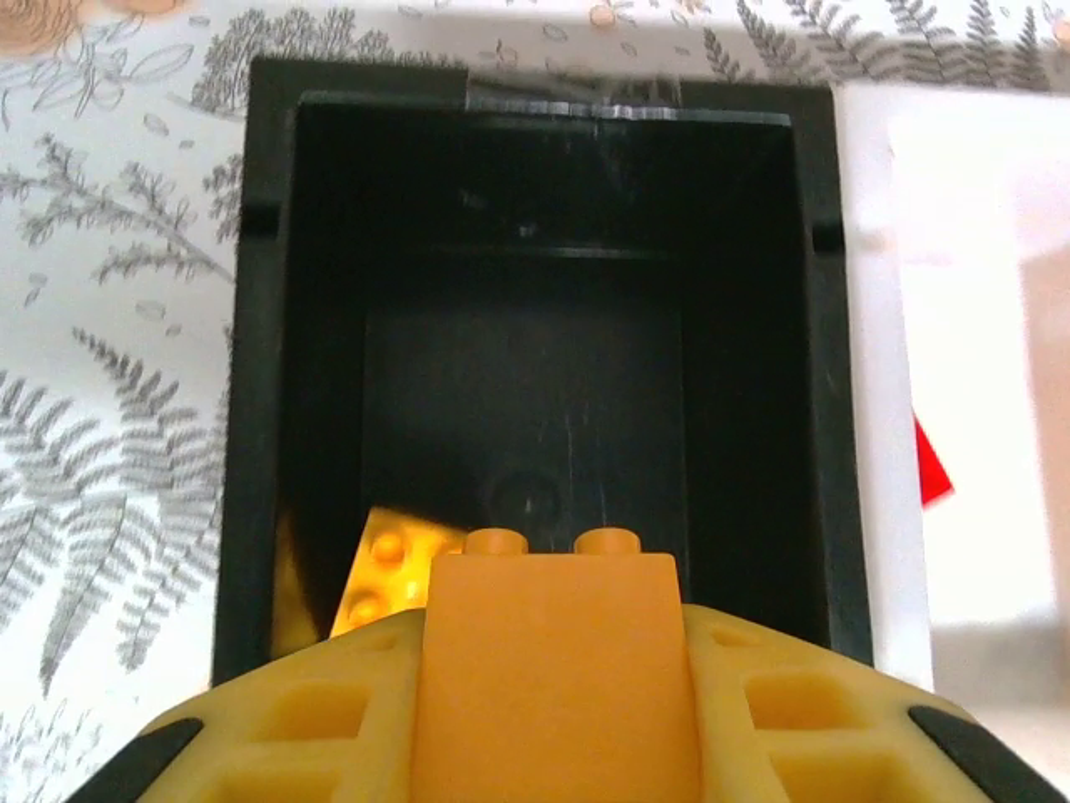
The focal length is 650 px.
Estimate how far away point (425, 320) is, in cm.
19.8
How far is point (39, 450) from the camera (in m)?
0.186
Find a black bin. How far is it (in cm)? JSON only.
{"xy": [544, 308], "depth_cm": 20.2}
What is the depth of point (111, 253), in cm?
19.5
